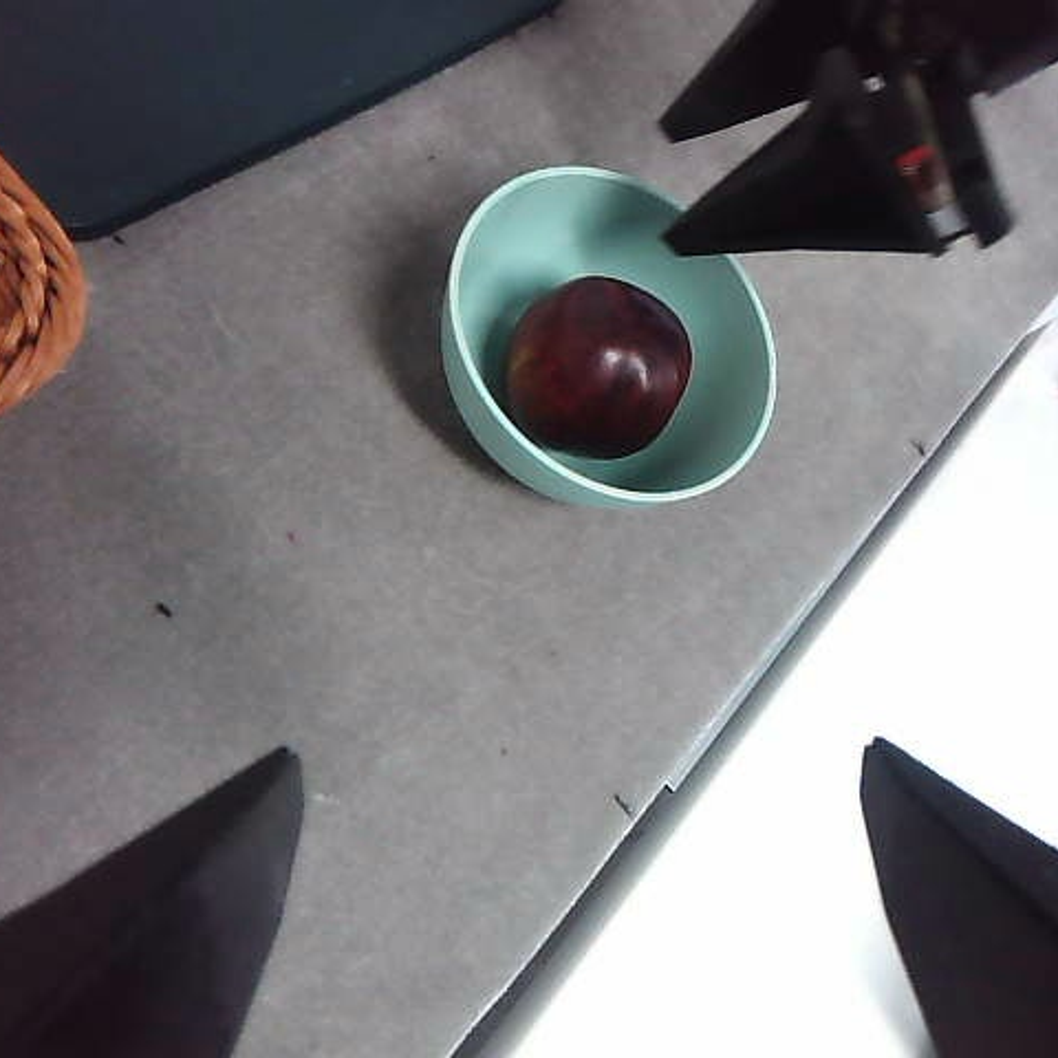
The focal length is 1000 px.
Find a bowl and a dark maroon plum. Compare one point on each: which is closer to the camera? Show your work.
Bowl: at (571, 221), depth ≈ 35.9 cm
Dark maroon plum: at (600, 353), depth ≈ 31.5 cm
Compare the depths: 31.5 < 35.9
Closer to the camera: dark maroon plum
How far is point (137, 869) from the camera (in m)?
0.09
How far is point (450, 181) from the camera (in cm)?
38.4
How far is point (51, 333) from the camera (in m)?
0.24
